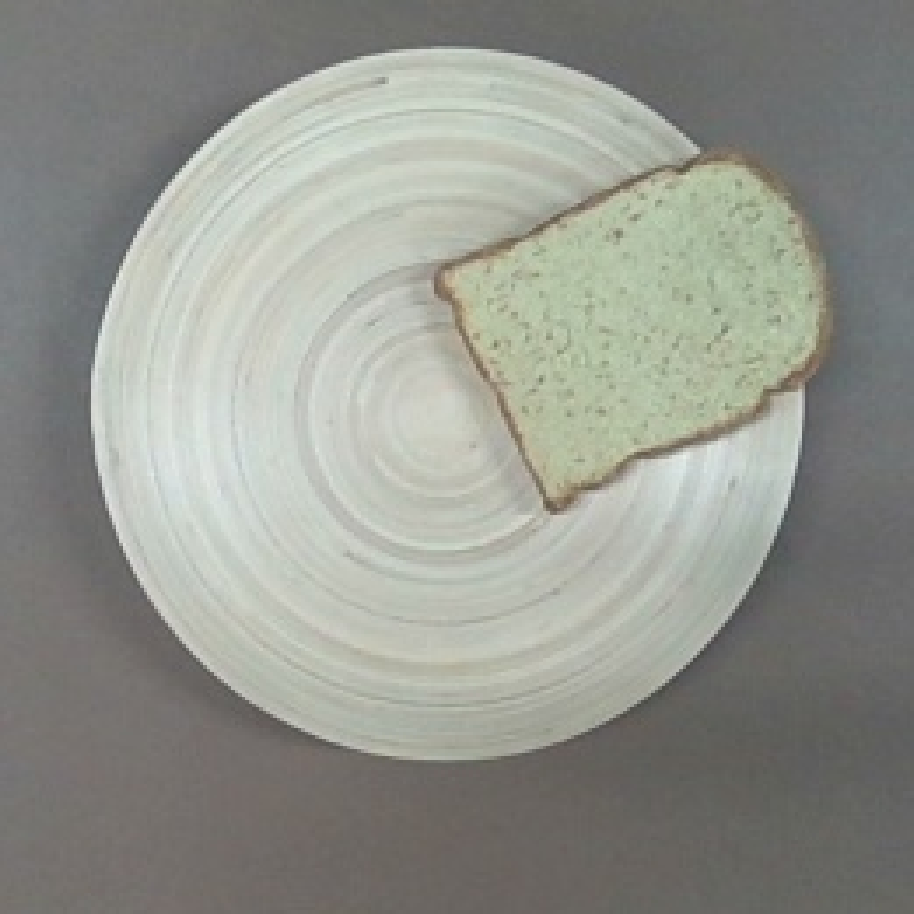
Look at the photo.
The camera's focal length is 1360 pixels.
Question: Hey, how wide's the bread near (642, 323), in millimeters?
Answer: 142

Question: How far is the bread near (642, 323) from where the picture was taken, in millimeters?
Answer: 567

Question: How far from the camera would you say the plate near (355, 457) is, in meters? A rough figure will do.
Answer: 0.61

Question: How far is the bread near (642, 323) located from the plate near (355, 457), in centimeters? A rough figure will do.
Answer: 14

